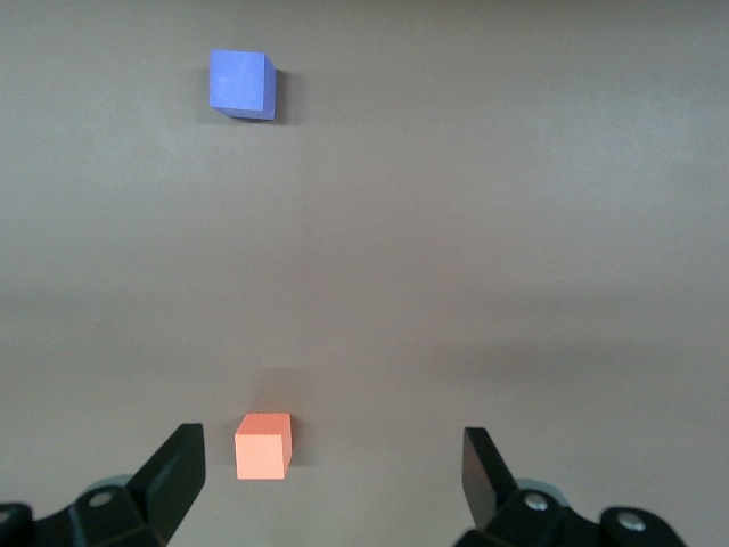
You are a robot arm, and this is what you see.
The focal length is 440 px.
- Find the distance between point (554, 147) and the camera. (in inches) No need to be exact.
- 22 inches
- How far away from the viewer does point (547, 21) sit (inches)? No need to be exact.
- 21 inches
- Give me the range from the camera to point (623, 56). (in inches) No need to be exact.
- 21 inches
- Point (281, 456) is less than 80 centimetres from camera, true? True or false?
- True
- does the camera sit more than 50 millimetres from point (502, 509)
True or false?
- True
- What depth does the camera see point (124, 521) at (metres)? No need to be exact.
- 0.10 metres
